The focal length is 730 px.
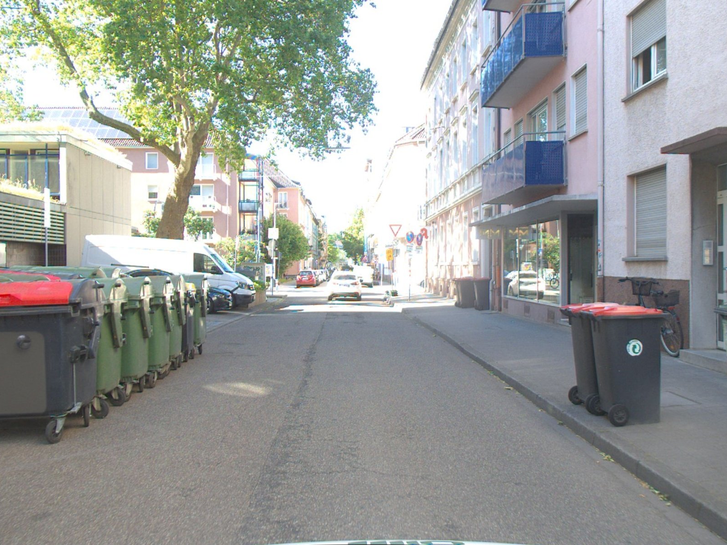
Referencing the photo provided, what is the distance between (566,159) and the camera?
1670 cm

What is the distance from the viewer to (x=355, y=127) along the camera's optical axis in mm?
38435

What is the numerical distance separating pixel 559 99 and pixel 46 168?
25.9 meters

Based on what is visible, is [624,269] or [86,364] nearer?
[86,364]

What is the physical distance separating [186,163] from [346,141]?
1043 centimetres

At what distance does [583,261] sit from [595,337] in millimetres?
11291

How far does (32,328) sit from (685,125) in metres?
9.32

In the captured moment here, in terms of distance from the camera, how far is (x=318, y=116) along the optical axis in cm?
3489

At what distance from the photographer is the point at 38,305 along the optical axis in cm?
667

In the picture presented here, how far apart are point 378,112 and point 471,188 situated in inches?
375

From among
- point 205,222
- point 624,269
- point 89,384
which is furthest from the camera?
point 205,222

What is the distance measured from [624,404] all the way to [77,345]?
517 centimetres

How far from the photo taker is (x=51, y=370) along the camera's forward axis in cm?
670

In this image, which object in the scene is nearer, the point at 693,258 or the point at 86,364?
the point at 86,364

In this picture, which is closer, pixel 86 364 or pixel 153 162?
pixel 86 364

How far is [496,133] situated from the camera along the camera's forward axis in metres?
24.5

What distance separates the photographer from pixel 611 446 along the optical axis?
6423 mm

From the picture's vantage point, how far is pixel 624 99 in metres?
13.2

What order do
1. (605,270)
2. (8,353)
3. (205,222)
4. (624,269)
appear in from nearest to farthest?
(8,353)
(624,269)
(605,270)
(205,222)

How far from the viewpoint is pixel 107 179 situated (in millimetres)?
38518

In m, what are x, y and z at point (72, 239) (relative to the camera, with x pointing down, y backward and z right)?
(-1.46, -33.56, -13.26)

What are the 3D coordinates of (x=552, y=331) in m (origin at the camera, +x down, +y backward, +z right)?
(1.23, -16.08, 4.15)

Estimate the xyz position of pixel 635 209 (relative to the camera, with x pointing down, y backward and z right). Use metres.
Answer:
(-1.08, -13.20, 4.91)
